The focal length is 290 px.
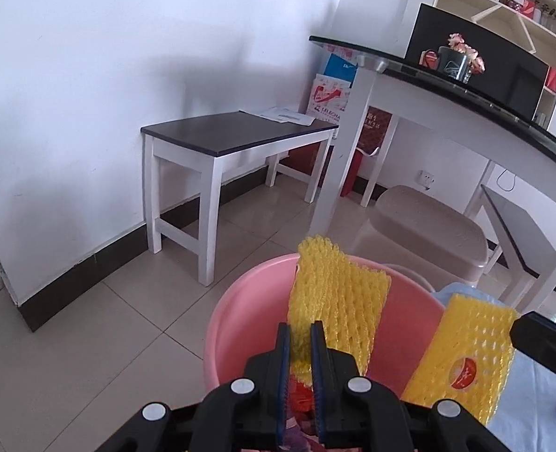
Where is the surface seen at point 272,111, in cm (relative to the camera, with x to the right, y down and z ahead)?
(-3.4, -54.7, 130.4)

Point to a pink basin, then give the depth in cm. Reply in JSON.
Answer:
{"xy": [228, 315], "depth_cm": 20.1}

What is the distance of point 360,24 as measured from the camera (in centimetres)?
142.2

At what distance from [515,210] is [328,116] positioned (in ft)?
3.748

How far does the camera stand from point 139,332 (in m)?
0.707

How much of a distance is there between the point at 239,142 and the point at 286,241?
1.900 ft

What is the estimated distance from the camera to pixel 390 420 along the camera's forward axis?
0.056m

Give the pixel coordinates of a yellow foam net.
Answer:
(341, 297)

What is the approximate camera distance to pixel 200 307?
836 mm

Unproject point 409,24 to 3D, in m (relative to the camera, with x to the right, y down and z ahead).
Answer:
(0.737, -1.243, 1.277)

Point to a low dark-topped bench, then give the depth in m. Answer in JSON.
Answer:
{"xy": [233, 133], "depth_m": 0.847}

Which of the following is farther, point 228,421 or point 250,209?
point 250,209

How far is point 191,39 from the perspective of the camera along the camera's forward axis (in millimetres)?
763

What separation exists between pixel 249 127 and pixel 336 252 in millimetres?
869

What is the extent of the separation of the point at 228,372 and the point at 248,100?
4.030 feet

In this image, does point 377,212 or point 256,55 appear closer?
point 377,212

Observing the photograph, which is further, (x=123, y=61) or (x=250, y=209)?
(x=250, y=209)

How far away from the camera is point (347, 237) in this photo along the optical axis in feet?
4.554

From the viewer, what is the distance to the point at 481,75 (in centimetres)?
99.8

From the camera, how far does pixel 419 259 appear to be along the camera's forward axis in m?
0.491
